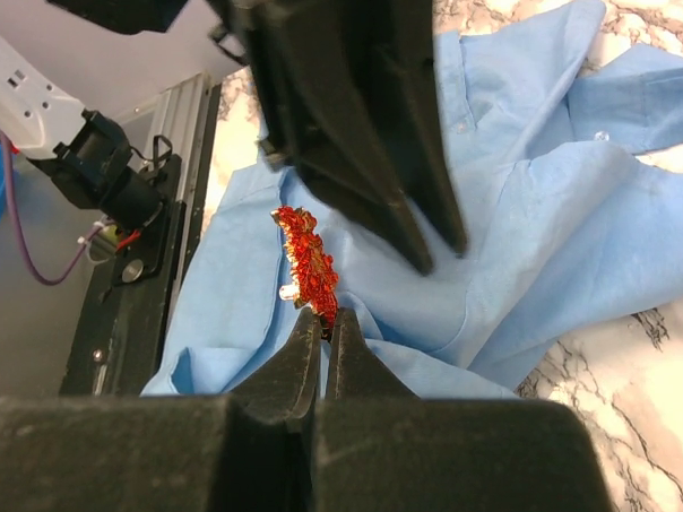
Input: Relative to the camera, is point (568,57) nearer than point (163,230)?
[1] Yes
[2] No
Output: 1
Input: Relative to the camera, is point (408,140) nearer than point (664,86)?
[1] No
[2] Yes
Output: 2
Input: Relative to the camera, is point (580,93) nearer than point (426,262)?
[1] No
[2] Yes
Output: 1
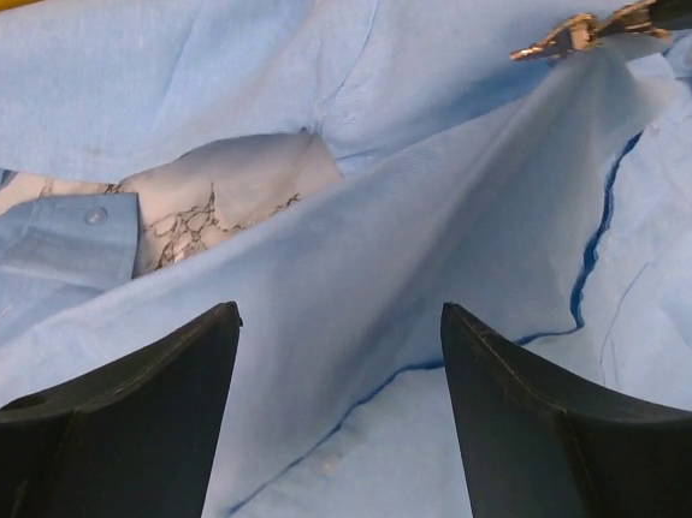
Input: Relative to the camera, is point (549,325) nearer than point (509,448)?
[1] No
[2] Yes
Output: 1
Input: Relative to the camera, is point (652,183) nearer than point (55,29)?
[1] Yes
[2] No
Output: 2
